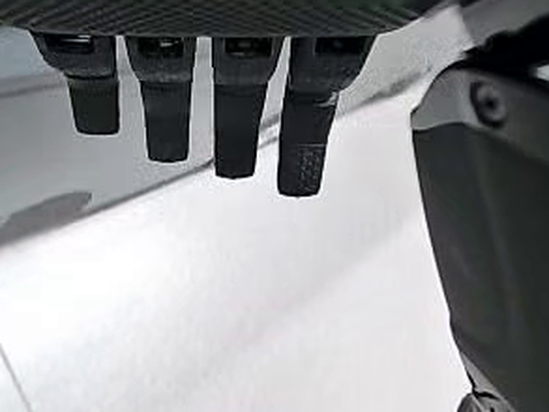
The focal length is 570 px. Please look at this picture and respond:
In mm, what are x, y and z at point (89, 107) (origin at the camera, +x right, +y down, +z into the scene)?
(-47, -25, 139)

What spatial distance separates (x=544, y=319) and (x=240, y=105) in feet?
0.309

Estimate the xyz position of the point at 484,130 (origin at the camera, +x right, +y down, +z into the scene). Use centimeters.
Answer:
(2.4, -0.9, 7.0)

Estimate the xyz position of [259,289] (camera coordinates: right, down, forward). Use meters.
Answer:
(-0.022, 0.116, 0.800)

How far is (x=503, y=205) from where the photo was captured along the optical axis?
0.072 m

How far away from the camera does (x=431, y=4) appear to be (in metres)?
0.070

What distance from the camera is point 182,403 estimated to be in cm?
64.8

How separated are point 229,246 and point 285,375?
7.43 inches

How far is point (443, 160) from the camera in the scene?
78mm

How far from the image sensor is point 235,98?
14.6 cm

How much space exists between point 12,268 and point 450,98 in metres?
0.578

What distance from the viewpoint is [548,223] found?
0.068 metres

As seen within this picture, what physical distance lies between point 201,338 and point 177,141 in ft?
1.882

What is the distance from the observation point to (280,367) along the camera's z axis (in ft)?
2.528

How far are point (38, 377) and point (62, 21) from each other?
1.794 ft

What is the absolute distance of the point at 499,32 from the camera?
6.8cm

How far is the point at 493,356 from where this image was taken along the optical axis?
8.6 centimetres
